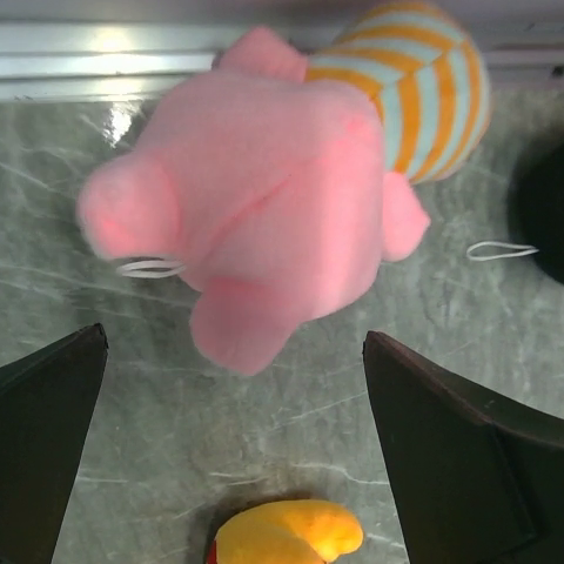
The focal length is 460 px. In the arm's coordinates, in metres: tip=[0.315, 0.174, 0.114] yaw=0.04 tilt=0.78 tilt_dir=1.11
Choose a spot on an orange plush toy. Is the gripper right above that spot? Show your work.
Orange plush toy: at (279, 539)
Where the gripper would land: (219, 327)
Gap right in the image ≈ 0.045 m
Gap up in the image ≈ -0.132 m
Image right, in the arm's axes = (cos(yaw), sin(yaw)) = (cos(0.04), sin(0.04)) = (0.999, 0.040)
Image up, in the arm's axes = (-sin(yaw), cos(yaw)) = (-0.040, 0.999)
Move = gap right × image right + gap up × image up = 0.045 × (0.999, 0.040) + (-0.132) × (-0.040, 0.999) = (0.050, -0.130) m
Target = tip + move = (0.315, 0.174) + (0.050, -0.130) = (0.365, 0.044) m
Distance to move = √(0.050² + (-0.130)²) = 0.139 m
Lined up (within 0.02 m)? 0.139 ≥ 0.02, so no
